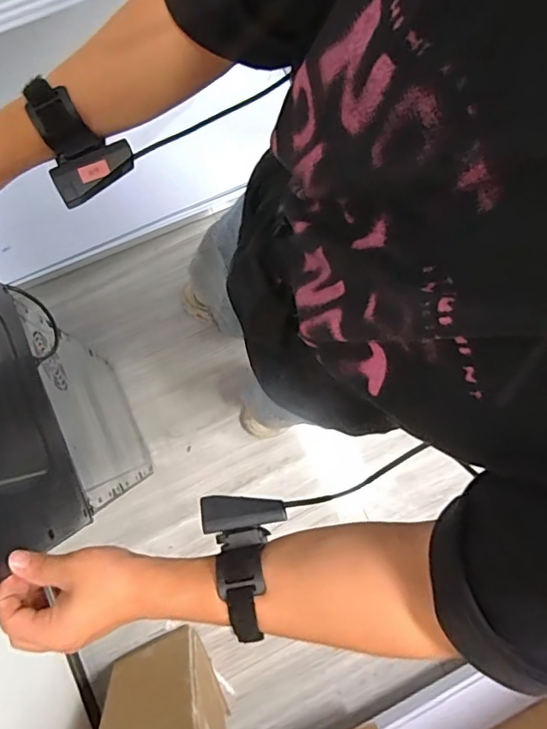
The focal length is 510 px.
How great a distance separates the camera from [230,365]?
1.414 m

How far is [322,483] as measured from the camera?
1398 millimetres

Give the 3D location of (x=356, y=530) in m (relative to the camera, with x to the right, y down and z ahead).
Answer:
(0.059, 0.119, 0.407)

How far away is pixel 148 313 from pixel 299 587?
1118 mm

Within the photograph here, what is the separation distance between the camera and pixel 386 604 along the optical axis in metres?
0.371

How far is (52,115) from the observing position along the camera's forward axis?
357 mm

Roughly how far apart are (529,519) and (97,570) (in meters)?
0.300

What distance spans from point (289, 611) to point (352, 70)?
14.06 inches

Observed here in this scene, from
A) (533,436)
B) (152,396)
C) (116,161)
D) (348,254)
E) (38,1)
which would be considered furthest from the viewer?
(152,396)

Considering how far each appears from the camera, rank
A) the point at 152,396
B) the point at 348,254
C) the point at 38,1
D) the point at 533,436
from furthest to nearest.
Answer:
1. the point at 152,396
2. the point at 38,1
3. the point at 348,254
4. the point at 533,436

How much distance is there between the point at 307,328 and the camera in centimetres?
37.6

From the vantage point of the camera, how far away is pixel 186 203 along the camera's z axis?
1315 mm

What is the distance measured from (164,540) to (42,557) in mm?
970

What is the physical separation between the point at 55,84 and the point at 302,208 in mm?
216

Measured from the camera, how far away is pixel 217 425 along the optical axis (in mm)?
1391

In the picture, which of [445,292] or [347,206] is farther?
[347,206]

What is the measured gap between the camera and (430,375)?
318 millimetres

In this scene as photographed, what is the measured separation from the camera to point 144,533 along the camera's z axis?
4.350 ft

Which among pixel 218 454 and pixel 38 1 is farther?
pixel 218 454

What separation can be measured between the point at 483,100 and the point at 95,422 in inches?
48.40

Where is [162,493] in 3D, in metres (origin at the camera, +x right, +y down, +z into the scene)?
(-0.295, 0.321, 1.344)

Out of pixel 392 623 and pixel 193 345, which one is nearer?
pixel 392 623

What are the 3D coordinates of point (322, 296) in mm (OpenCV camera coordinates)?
(33, -53, 371)
